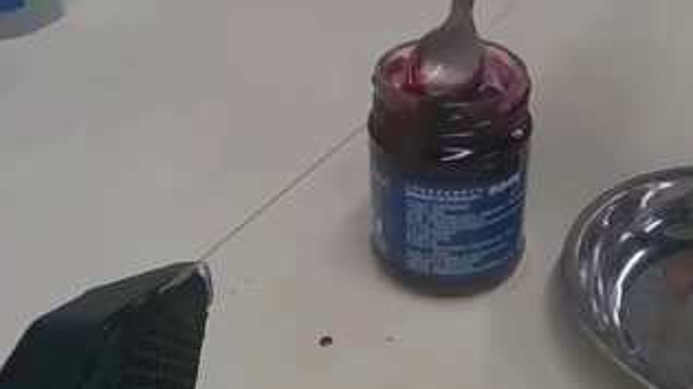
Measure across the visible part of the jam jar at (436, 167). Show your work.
Actual size ≈ 5.3 cm
Endpoints: (371, 166), (527, 170)
Size in the image = √((527 − 371)² + (170 − 166)²) = 156 px
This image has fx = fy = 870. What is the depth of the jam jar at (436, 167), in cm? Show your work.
Depth = focal length × actual size / size in the image = 870 × 5.3 / 156 = 29.6 cm
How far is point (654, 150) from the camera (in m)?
0.397
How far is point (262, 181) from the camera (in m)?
0.379
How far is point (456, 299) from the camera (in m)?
0.318
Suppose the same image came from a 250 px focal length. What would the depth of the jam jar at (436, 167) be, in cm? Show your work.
Depth = focal length × actual size / size in the image = 250 × 5.3 / 156 = 8.5 cm
